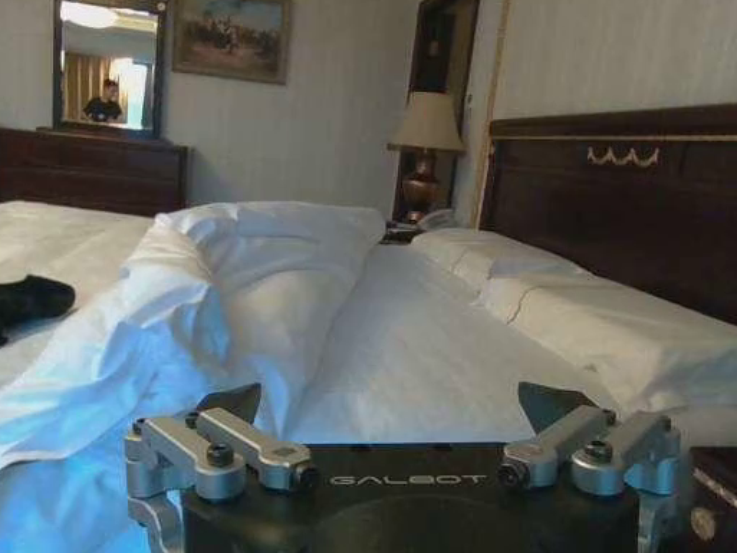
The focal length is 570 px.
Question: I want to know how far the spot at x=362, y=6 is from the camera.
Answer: about 4.028 m

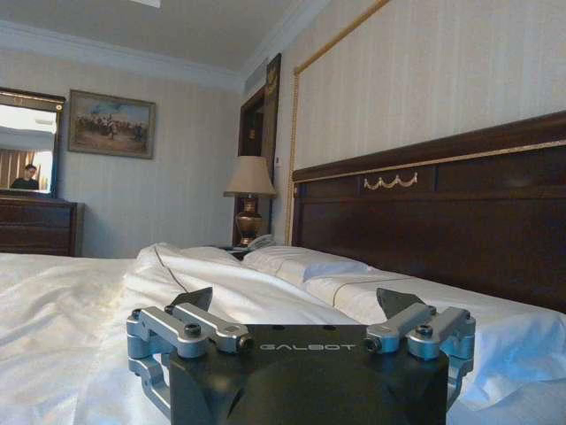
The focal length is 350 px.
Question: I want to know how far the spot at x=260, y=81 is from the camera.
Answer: about 3.390 m

